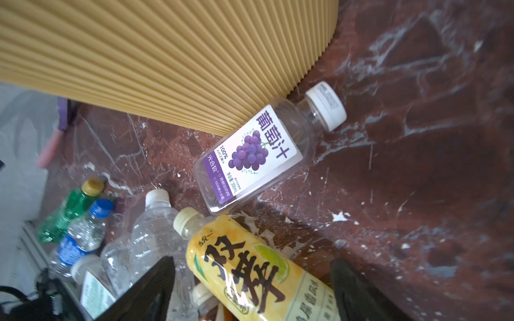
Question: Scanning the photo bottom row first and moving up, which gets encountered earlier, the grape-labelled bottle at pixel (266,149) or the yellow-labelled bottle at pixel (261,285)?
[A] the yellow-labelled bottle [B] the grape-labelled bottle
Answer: A

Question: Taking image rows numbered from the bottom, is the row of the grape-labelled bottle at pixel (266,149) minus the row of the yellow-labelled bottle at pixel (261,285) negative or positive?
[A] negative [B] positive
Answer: B

